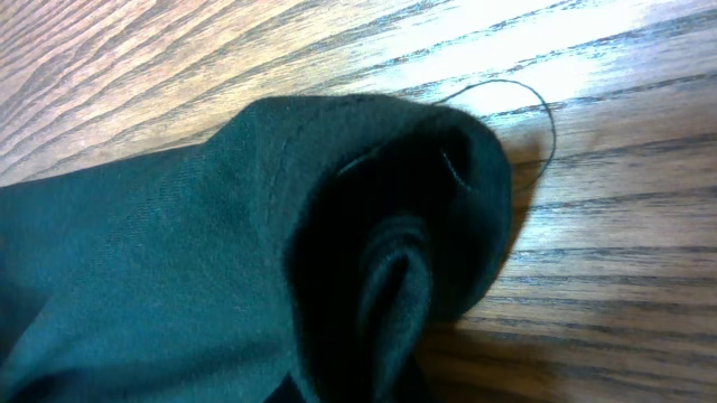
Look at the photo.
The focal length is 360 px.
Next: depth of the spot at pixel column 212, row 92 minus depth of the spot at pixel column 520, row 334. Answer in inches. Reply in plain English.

It's 1.6 in deeper.

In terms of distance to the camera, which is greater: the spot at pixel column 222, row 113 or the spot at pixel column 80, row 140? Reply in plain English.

It would be the spot at pixel column 80, row 140.

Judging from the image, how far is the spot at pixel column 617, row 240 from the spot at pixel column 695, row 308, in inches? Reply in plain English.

Roughly 0.7 in.

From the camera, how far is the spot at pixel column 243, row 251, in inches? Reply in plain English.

About 4.8 in.

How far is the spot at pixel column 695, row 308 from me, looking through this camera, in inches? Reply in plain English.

Approximately 2.6 in.

